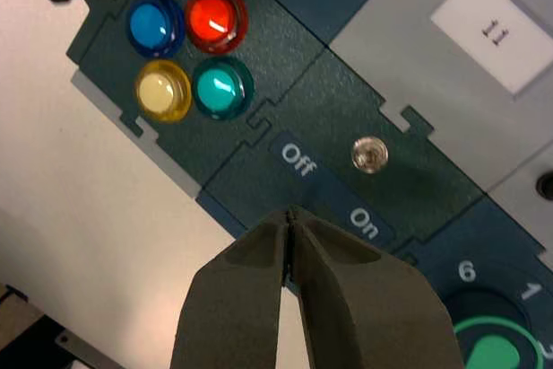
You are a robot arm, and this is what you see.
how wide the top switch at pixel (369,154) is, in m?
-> 0.017 metres.
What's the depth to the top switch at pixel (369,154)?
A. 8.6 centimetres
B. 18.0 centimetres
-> B
